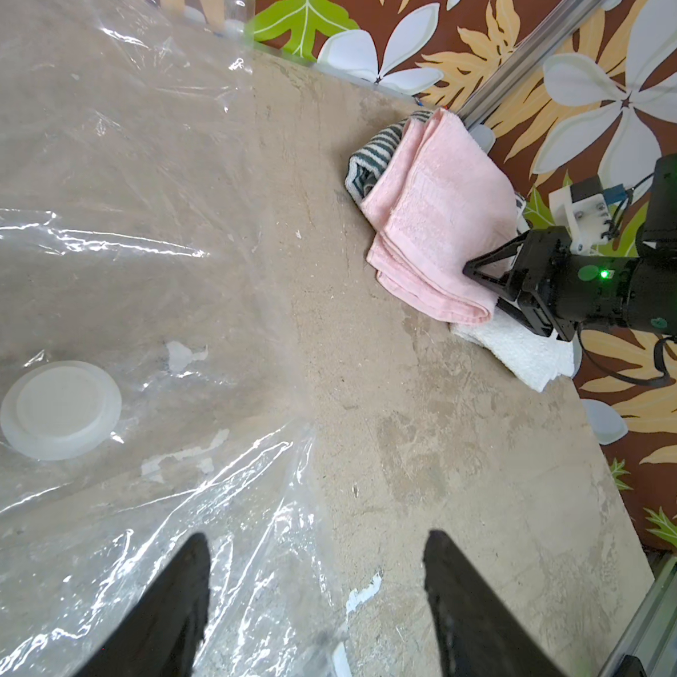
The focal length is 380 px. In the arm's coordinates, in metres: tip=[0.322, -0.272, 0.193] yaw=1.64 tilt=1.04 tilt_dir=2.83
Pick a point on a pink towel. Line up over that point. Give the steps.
Pink towel: at (439, 210)
Spot straight below the gripper: (168, 546)
Offset right in the image ≈ 0.213 m
Offset up in the image ≈ 0.296 m
Image right, in the arm's axes = (cos(yaw), sin(yaw)) = (cos(1.64), sin(1.64)) = (-0.069, 0.998)
Image up, in the arm's axes = (-sin(yaw), cos(yaw)) = (-0.998, -0.069)
Move = offset right × image right + offset up × image up = 0.213 × (-0.069, 0.998) + 0.296 × (-0.998, -0.069) = (-0.310, 0.192) m
New position = tip + move = (0.322, -0.272) + (-0.310, 0.192) = (0.012, -0.080) m
Length of the move = √((-0.310)² + 0.192²) = 0.365 m
Lined up before the move (within 0.02 m)? 0.365 ≥ 0.02, so no
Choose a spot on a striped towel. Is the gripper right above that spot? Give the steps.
Striped towel: at (375, 153)
Spot straight below the gripper: (168, 546)
Offset right in the image ≈ 0.142 m
Offset up in the image ≈ 0.349 m
Image right, in the arm's axes = (cos(yaw), sin(yaw)) = (cos(1.64), sin(1.64)) = (-0.069, 0.998)
Image up, in the arm's axes = (-sin(yaw), cos(yaw)) = (-0.998, -0.069)
Move = offset right × image right + offset up × image up = 0.142 × (-0.069, 0.998) + 0.349 × (-0.998, -0.069) = (-0.358, 0.118) m
New position = tip + move = (0.322, -0.272) + (-0.358, 0.118) = (-0.036, -0.154) m
Length of the move = √((-0.358)² + 0.118²) = 0.377 m
Lined up (within 0.02 m)? 0.377 ≥ 0.02, so no
